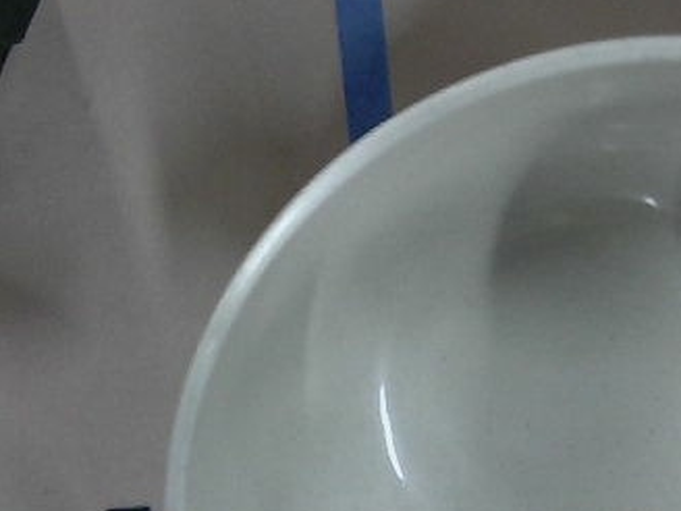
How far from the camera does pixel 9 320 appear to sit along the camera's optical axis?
0.222 m

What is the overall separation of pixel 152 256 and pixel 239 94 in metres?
0.041

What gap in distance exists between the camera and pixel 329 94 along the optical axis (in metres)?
0.204

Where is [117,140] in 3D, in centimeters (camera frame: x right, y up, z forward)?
(-4.8, 2.5, 20.9)

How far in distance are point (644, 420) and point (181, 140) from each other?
0.120 m

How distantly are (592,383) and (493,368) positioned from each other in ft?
0.074

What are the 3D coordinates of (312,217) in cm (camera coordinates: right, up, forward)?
(-0.4, 0.6, 14.9)

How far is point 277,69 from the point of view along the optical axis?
203 mm

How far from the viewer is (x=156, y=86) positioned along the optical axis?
0.206 m

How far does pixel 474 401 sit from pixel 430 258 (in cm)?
3.4

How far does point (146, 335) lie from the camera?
8.69 inches

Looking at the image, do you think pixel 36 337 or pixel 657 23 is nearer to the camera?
pixel 657 23

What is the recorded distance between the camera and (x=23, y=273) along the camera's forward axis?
8.60 inches

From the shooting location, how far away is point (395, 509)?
21.2 centimetres

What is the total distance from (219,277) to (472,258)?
56 mm

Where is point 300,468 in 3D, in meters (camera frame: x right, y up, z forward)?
(-0.008, -0.042, 0.197)

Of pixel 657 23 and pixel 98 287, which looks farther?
pixel 98 287

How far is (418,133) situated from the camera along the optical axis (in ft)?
0.475

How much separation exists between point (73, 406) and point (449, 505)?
0.088 metres

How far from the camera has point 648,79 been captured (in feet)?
0.489
